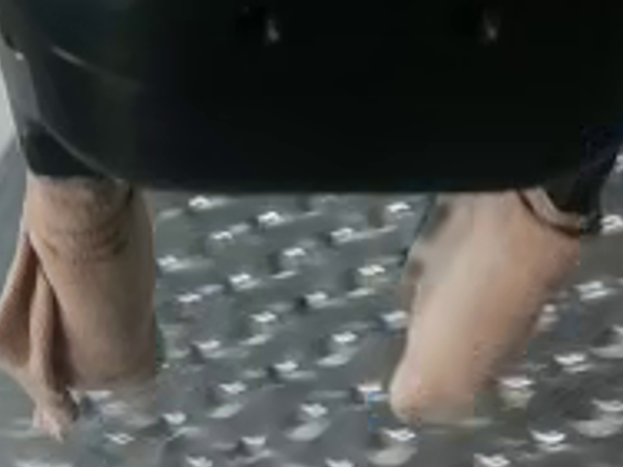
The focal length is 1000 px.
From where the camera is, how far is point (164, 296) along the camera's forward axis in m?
0.250

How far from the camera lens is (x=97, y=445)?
226mm

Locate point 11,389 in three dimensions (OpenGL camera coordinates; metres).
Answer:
(-0.072, -0.038, -0.237)

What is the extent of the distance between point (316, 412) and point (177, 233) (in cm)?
6.4

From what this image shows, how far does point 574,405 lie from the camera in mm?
223

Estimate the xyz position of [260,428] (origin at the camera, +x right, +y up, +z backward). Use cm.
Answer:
(-1.2, -4.4, -22.6)

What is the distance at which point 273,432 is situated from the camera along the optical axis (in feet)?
0.739

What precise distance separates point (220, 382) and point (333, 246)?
4.6 centimetres

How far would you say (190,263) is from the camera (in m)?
0.255

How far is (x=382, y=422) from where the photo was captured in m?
0.225

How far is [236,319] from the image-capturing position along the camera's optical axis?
0.800ft

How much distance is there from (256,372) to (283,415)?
0.043 ft

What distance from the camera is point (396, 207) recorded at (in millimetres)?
259

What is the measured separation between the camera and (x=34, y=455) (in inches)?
8.90

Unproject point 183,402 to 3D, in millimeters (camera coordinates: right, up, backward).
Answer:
(-30, -39, -231)

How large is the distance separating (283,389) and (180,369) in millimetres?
25

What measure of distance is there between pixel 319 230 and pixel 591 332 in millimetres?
70
